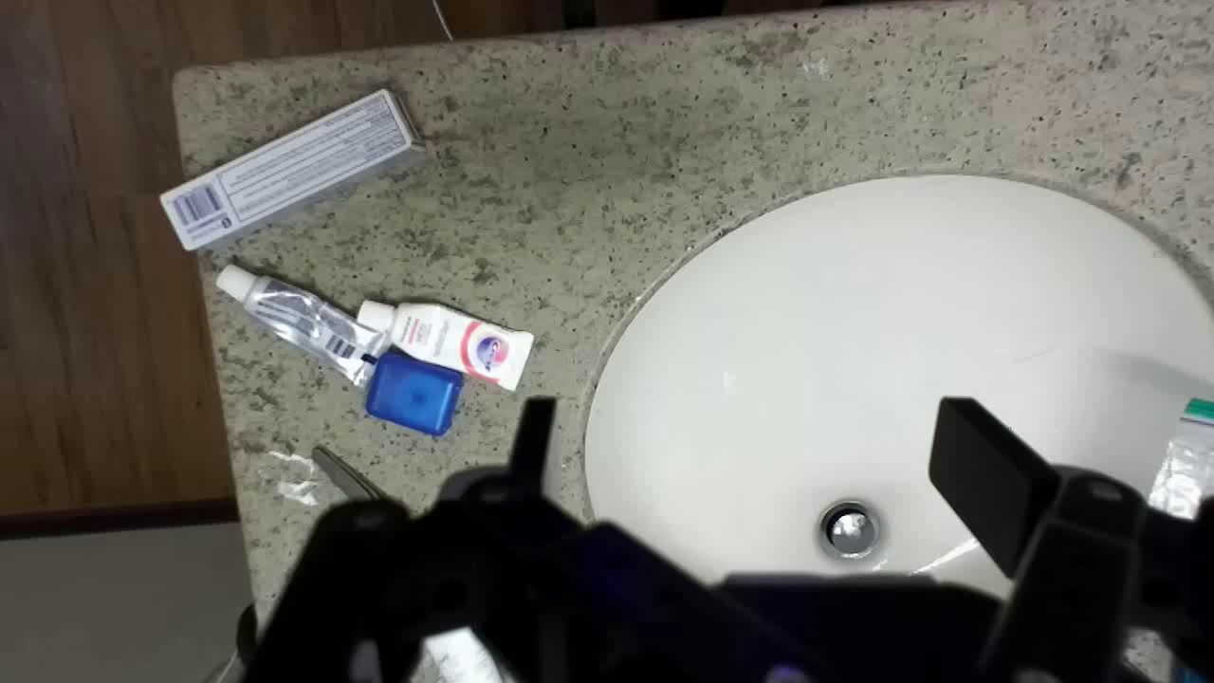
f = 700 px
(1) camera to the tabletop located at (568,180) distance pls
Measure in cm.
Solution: The tabletop located at (568,180) sits about 40.9cm away.
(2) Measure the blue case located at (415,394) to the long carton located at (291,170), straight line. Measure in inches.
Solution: It comes to 5.7in.
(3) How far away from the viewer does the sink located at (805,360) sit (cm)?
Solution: That's 43.8cm.
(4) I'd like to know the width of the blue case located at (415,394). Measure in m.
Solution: Close to 0.053m.
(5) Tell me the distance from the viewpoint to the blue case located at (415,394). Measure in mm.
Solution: Roughly 415mm.
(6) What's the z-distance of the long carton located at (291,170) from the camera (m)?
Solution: Roughly 0.389m from the viewpoint.
